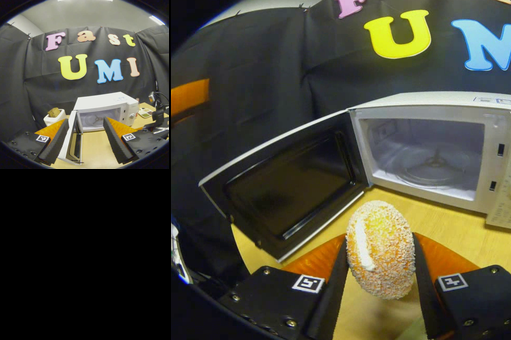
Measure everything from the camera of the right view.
- Please tell me the depth of the door at [284, 184] as seen from the camera. Report lengths in inches.
- The depth is 11in.
- How much further from the camera does the surface at [365, 110] appear to be than the surface at [476, 116] (inches)?
- The surface at [365, 110] is farther by 6in.
- Estimate how far the food at [381, 249] lies from the door at [284, 184] in the physical scene. Report lengths in inches.
- Looks like 9in.
- Of the two, the surface at [339, 166] and the food at [381, 249], which one is farther back?
- The surface at [339, 166] sits farther back.
- How far do you reckon the surface at [447, 243] is from the surface at [339, 166] (inches)?
- That's roughly 11in.
